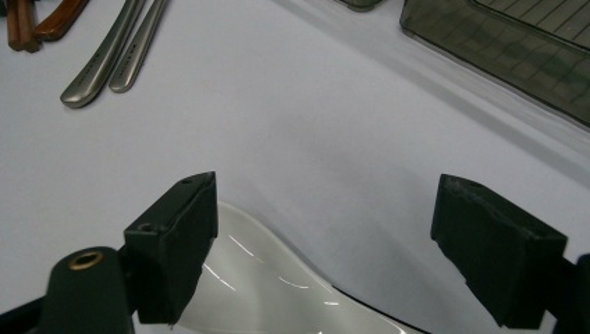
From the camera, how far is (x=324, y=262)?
0.116 m

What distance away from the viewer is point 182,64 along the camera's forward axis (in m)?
0.185

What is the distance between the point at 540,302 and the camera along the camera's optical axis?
6.3 cm

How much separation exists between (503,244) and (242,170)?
10.3 cm

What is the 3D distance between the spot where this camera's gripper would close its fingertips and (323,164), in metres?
0.029

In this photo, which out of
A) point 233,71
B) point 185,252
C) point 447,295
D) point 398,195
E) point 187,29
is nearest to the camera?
point 185,252

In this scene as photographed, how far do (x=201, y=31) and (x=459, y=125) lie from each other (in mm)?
169

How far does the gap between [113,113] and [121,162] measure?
36mm

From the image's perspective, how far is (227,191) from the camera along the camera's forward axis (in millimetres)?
136

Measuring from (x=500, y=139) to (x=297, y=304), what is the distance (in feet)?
0.388

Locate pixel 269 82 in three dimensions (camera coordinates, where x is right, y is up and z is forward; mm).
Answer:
(-14, 48, 171)

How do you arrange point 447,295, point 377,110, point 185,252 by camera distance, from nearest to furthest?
point 185,252 < point 447,295 < point 377,110

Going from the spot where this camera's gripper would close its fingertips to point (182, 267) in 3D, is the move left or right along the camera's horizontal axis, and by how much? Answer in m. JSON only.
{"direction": "left", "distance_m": 0.035}

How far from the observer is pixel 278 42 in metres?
0.189

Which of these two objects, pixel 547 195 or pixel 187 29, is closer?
pixel 547 195

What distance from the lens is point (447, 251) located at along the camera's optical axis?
87mm

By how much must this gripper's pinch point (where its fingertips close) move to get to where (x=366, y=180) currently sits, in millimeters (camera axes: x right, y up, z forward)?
(23, 3, 21)

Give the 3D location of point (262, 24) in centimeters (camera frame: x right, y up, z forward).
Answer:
(-2.1, 9.6, 20.0)

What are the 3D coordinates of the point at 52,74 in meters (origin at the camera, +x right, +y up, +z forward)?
(-0.153, 0.059, 0.189)

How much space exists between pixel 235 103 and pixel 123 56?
8.9 cm

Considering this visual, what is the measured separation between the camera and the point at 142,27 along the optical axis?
8.01 inches

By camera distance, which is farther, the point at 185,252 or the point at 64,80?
the point at 64,80

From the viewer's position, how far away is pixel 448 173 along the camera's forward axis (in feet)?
0.437

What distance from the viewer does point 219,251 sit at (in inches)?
4.05

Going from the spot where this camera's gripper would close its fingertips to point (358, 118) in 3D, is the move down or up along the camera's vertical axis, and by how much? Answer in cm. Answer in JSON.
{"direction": "up", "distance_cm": 3.3}

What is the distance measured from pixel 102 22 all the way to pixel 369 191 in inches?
8.79

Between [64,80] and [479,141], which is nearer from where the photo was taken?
[479,141]
